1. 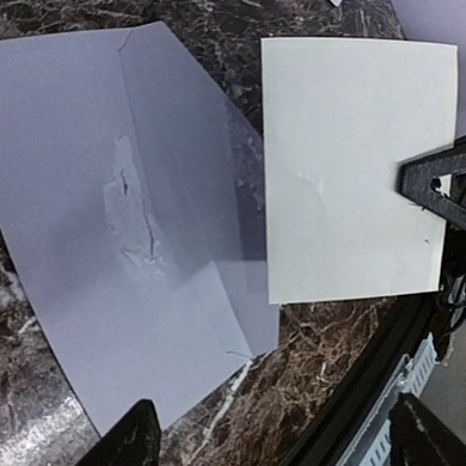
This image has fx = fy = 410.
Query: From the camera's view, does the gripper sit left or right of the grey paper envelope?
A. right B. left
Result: A.
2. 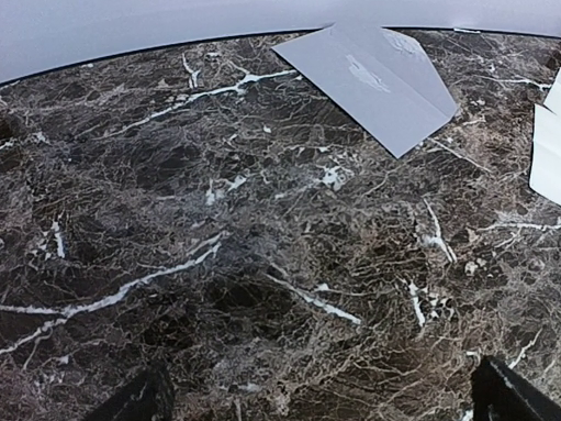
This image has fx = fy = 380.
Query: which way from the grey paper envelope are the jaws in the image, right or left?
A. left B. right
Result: A.
